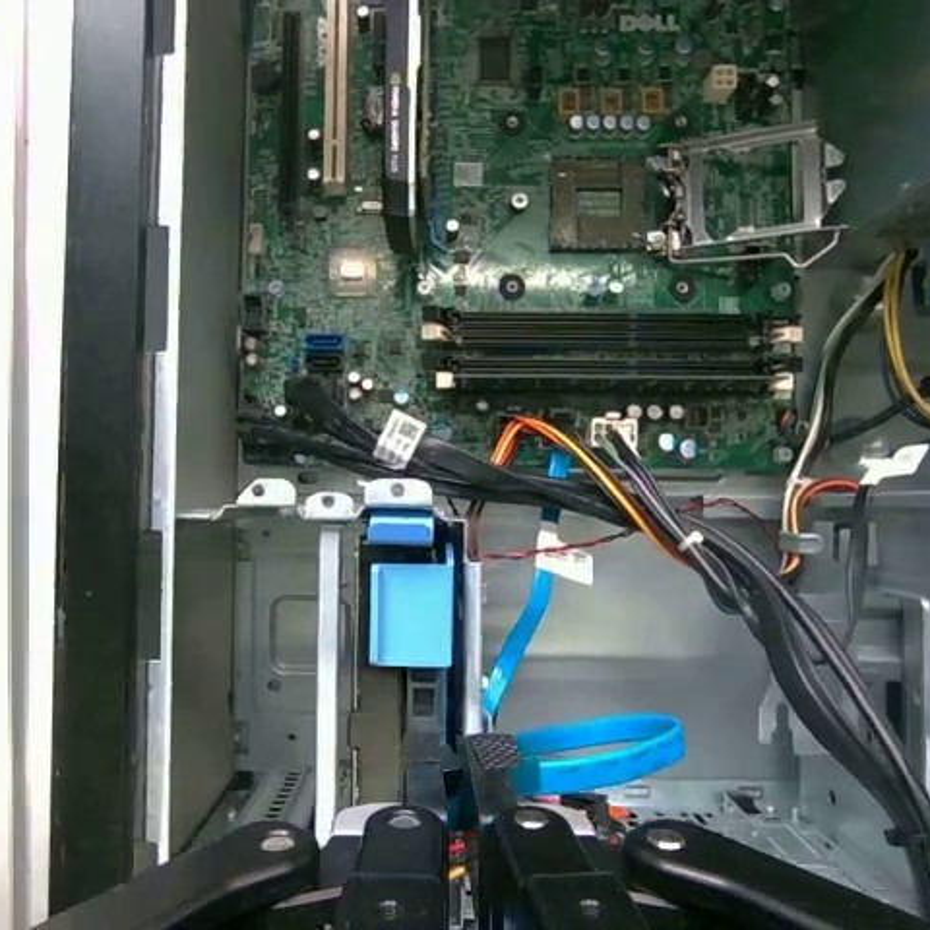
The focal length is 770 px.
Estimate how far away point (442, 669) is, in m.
0.201
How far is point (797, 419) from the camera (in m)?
0.330
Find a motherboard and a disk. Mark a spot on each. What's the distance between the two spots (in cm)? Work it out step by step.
Motherboard: pixel (564, 216), depth ~ 34.0 cm
Disk: pixel (413, 603), depth ~ 19.7 cm
Difference in the image plane ~ 16.3 cm
Depth difference = 34.0 - 19.7 = 14.3 cm
Total distance = sqrt(difference in the image plane**2 + depth difference**2) = sqrt(16.3**2 + 14.3**2) = 21.7 cm
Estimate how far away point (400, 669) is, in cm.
20.1
